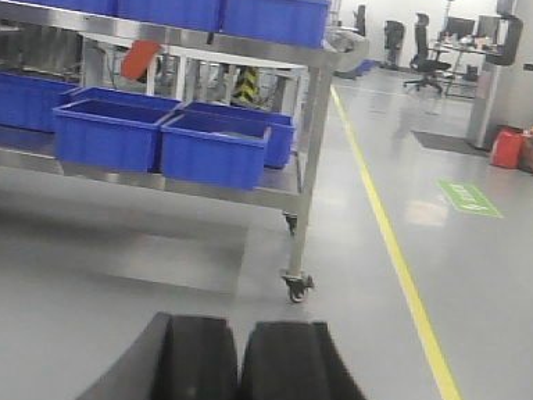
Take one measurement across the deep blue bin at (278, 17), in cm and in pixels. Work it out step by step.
True span ≈ 32.3 cm
Edges: (224, 10), (325, 24)
Apparent span = √((325 - 224)² + (24 - 10)²) = 102 px
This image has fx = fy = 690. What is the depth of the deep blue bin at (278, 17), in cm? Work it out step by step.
Depth = focal length · true span / apparent span = 690 · 32.3 / 102 = 218.5 cm
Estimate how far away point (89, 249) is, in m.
2.52
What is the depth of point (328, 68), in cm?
216.3
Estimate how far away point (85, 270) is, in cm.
235.4
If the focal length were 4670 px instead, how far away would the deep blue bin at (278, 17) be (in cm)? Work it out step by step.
Depth = focal length · true span / apparent span = 4670 · 32.3 / 102 = 1478.8 cm
